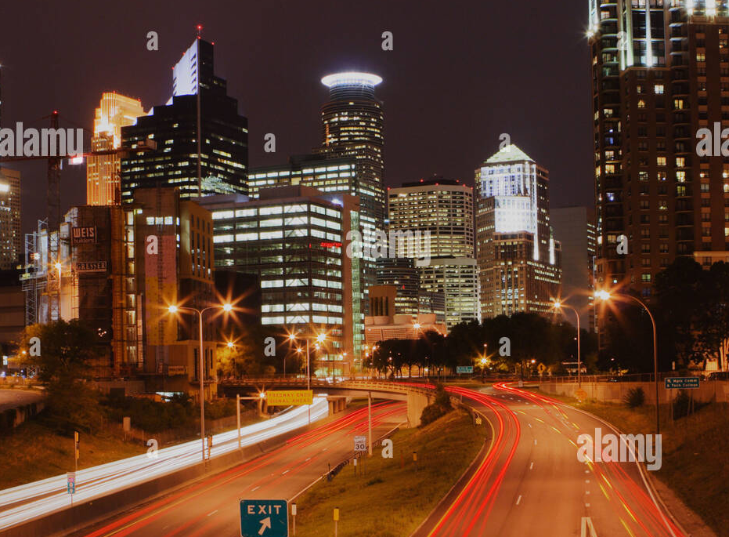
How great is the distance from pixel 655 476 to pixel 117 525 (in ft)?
88.5

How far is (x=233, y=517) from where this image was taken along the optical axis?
41.9 m

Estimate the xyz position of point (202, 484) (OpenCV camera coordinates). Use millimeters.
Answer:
(-9641, 12870, 53055)

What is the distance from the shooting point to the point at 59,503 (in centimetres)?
4286

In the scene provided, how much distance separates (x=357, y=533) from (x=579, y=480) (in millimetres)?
16463

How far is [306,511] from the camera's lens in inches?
1830

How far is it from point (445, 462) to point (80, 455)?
97.9ft

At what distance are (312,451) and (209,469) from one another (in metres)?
20.3

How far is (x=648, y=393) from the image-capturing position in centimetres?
7435

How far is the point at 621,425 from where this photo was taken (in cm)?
6614

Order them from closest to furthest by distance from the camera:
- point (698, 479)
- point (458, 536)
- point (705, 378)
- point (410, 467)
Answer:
point (458, 536), point (698, 479), point (410, 467), point (705, 378)

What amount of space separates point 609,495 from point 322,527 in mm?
13508

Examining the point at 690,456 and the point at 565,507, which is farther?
the point at 690,456

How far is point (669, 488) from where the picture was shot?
42.5m

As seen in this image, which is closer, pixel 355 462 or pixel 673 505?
pixel 673 505

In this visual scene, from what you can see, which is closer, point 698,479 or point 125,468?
point 698,479

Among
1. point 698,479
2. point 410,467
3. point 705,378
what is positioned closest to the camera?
point 698,479

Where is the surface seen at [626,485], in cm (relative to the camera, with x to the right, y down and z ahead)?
(1297, 1076, 4363)

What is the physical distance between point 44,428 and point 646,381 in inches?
2000

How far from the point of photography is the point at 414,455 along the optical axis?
2081 inches

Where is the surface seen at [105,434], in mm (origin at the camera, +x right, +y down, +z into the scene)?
(-22140, 14199, 76476)

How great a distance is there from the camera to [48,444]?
65.4 meters

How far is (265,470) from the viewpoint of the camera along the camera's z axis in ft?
205
